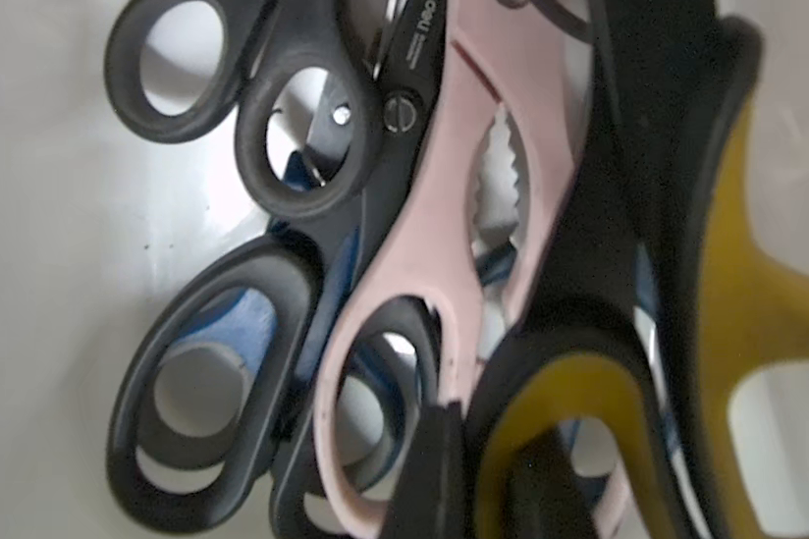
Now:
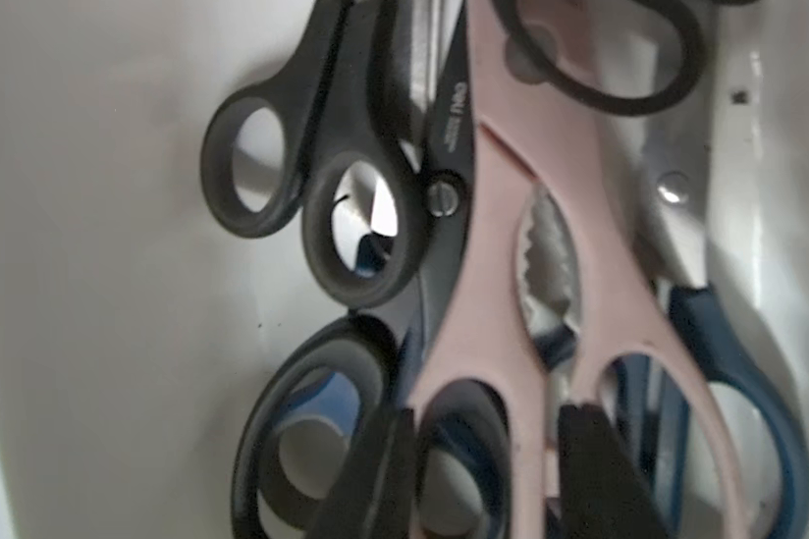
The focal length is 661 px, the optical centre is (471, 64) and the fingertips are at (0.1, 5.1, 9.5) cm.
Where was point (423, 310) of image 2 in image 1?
[359, 229]
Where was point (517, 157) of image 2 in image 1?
[485, 78]
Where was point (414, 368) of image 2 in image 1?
[339, 291]
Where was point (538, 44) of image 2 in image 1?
out of view
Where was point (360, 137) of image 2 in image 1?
[323, 41]
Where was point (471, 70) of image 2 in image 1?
out of view
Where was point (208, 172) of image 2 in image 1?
[115, 65]
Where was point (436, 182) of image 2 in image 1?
[395, 97]
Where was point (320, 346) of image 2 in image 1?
[242, 262]
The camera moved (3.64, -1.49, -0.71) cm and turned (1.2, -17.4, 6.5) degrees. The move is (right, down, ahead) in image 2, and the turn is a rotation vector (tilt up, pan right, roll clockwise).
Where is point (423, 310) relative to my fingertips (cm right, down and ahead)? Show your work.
In image 1: (359, 229)
Lens distortion: small
Without the rotation = (359, 229) rotated by (-1.2, 17.4, -6.5) degrees = (581, 244)
Shift in x = 581 − 423 = 158 px
Pixels from centre = 581 − 471 = 110 px
Depth = (focal length × move right − pixels from centre × move ahead) ÷ shift = (661 × 3.64 − 110 × (-0.71)) ÷ 158 = (2406.04 − (-78.1)) ÷ 158 = 2484.14 ÷ 158 = 15.7 cm
Right of the camera ≈ -1.2 cm
Down from the camera ≈ 5.5 cm
From the fingertips = (right, down, depth) − fingertips = (-1.2, 5.5, 15.7) − (0.1, 5.1, 9.5) = (-1.3, 0.4, 6.2) cm
Between the fingers? no
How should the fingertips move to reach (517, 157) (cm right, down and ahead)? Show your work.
In image 1: (485, 78)
Lens distortion: small
Without the rotation = (485, 78) rotated by (-1.2, 17.4, -6.5) degrees = (696, 79)
Shift in x = 696 − 517 = 179 px
Pixels from centre = 696 − 471 = 225 px
Depth = (focal length × move right − pixels from centre × move ahead) ÷ shift = (661 × 3.64 − 225 × (-0.71)) ÷ 179 = (2406.04 − (-159.75)) ÷ 179 = 2565.79 ÷ 179 = 14.3 cm
Right of the camera = (x − centre x) × depth ÷ focal length = (517 − 471) × 14.3 ÷ 661 = 1.0 cm
Down from the camera = (y − centre y) × depth ÷ focal length = (157 − 64) × 14.3 ÷ 661 = 2.0 cm
From the fingertips = (right, down, depth) − fingertips = (1.0, 2.0, 14.3) − (0.1, 5.1, 9.5) = (0.9, -3.1, 4.8) cm
Between the fingers? no
